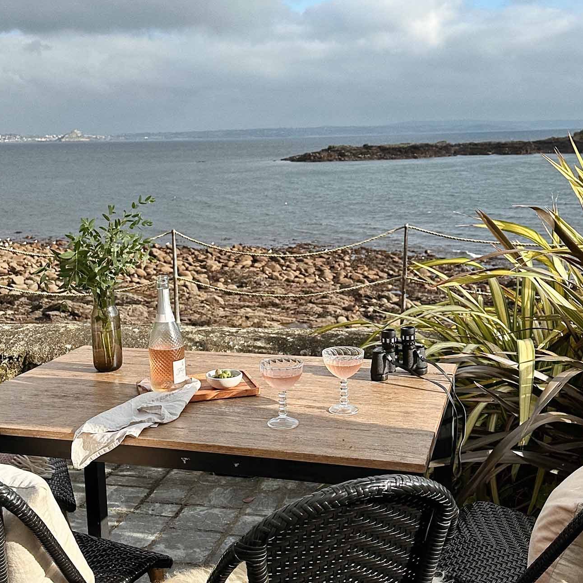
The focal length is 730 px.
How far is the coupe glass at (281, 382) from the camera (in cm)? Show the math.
Endpoints: (281, 356), (281, 429)
Real span ≈ 19.7 cm
Apparent span = 429 - 356 = 73 px
Depth = focal length * real span / apparent span = 730 * 19.7 / 73 = 197.0 cm
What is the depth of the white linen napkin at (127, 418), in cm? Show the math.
Endpoints: (71, 452), (199, 383)
Real span ≈ 38.8 cm
Apparent span = sqrt((199 - 71)^2 + (452 - 383)^2) = 145 px
Depth = focal length * real span / apparent span = 730 * 38.8 / 145 = 195.3 cm
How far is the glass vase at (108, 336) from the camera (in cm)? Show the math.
Endpoints: (103, 292), (109, 372)
Real span ≈ 27.2 cm
Apparent span = sqrt((109 - 103)^2 + (372 - 292)^2) = 80 px
Depth = focal length * real span / apparent span = 730 * 27.2 / 80 = 248.2 cm
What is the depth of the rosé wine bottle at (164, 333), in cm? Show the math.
Endpoints: (162, 275), (167, 390)
Real span ≈ 35.2 cm
Apparent span = sqrt((167 - 162)^2 + (390 - 275)^2) = 115 px
Depth = focal length * real span / apparent span = 730 * 35.2 / 115 = 223.4 cm
